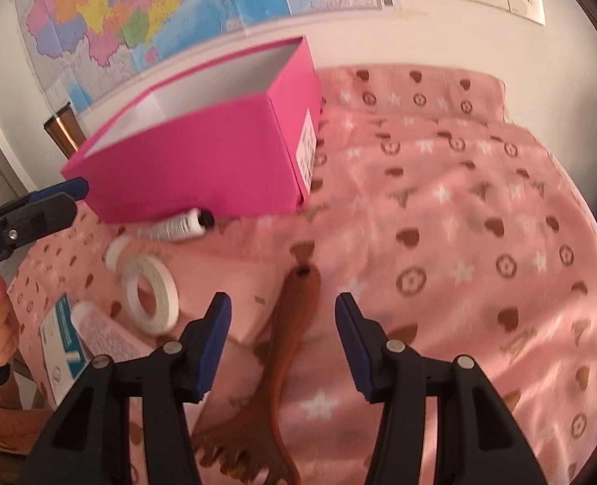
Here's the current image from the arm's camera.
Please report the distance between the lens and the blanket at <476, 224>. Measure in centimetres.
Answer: 16.0 cm
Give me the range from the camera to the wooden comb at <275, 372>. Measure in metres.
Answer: 0.123 m
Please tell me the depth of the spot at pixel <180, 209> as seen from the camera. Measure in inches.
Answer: 8.9 in
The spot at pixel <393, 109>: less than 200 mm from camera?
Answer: no
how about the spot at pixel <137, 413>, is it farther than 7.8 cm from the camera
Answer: yes
